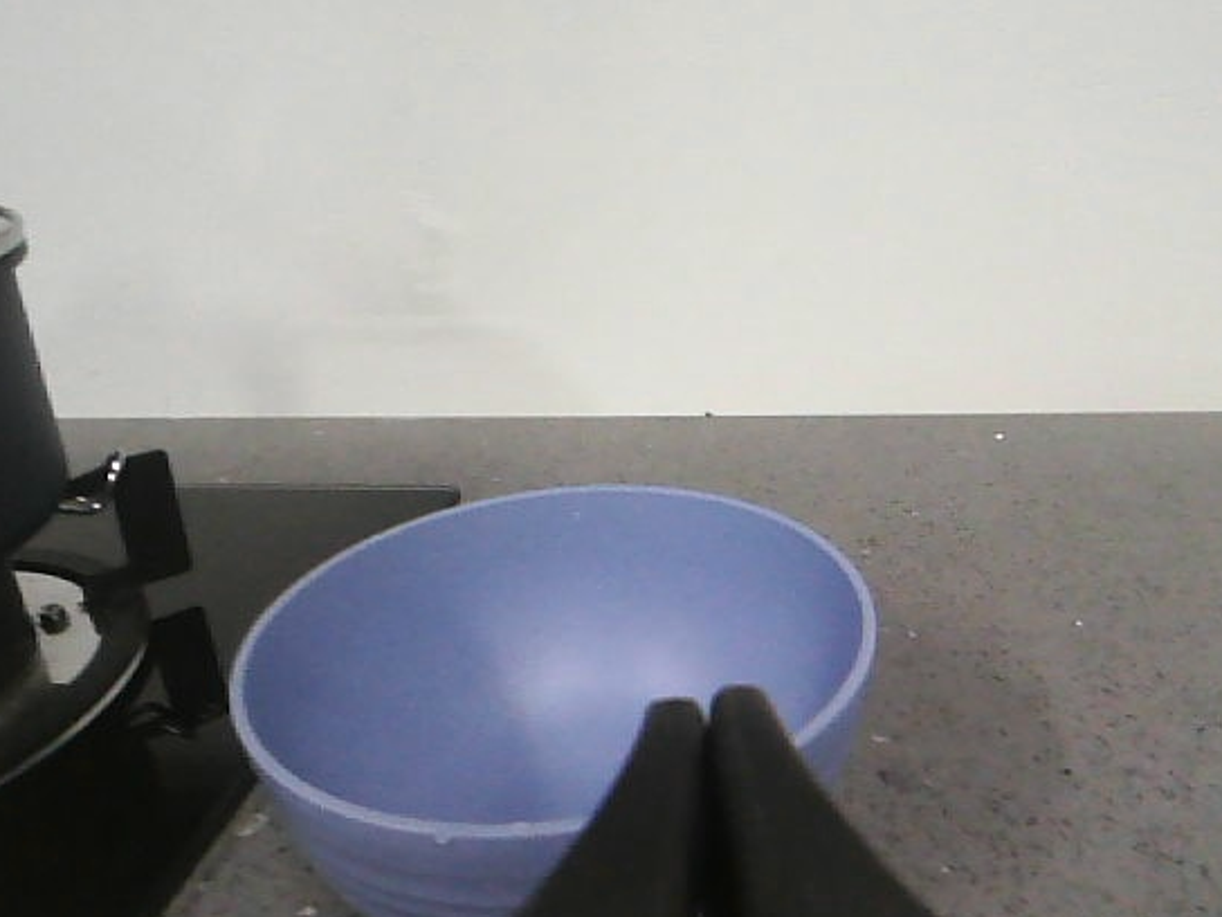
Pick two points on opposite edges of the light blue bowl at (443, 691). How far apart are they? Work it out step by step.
Real size ≈ 14.7 cm
Edge pixels: (281, 812), (832, 548)
Size in the image = sqrt((832 - 281)^2 + (812 - 548)^2) = 611 px
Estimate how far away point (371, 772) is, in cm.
28.3
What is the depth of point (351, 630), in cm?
29.3
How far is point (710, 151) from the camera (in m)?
0.530
